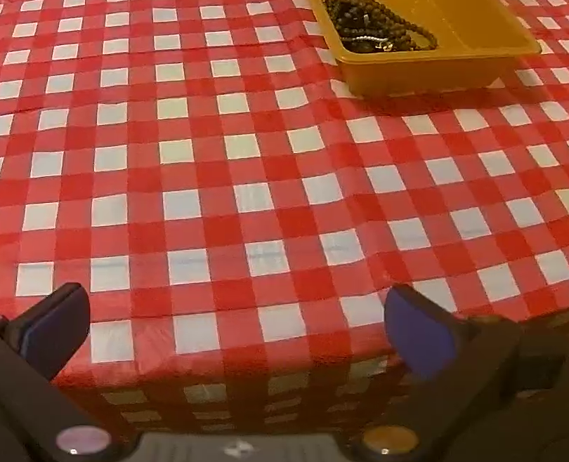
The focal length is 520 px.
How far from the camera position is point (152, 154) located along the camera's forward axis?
40.8 centimetres

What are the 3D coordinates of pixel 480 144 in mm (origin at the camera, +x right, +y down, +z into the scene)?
(176, -72, 439)

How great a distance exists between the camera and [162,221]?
37.1 centimetres

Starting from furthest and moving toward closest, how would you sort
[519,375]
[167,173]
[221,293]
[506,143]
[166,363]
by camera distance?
[506,143] → [167,173] → [221,293] → [166,363] → [519,375]

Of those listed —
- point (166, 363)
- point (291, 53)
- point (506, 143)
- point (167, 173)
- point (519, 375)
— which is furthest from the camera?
point (291, 53)

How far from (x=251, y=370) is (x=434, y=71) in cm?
30.0

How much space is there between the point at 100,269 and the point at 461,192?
281 mm

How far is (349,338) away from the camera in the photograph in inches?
12.89

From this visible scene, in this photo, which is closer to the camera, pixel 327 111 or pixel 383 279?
pixel 383 279

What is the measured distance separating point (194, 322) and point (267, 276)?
0.193ft

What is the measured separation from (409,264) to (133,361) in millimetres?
196

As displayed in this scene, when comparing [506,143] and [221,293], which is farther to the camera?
[506,143]

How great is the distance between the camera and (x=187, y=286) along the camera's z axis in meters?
0.34

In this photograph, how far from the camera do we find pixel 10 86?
44.2 centimetres

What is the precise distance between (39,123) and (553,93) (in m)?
0.51

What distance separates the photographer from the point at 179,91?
0.46 meters

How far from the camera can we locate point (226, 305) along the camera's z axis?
335mm

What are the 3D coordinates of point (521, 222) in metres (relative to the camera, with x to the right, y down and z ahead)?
(0.190, -0.002, 0.390)

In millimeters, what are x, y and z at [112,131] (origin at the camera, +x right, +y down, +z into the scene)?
(-144, -82, 418)

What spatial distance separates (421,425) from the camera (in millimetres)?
68

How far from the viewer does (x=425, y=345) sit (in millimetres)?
118

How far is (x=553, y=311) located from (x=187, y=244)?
0.882 ft

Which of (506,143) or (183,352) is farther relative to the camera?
(506,143)
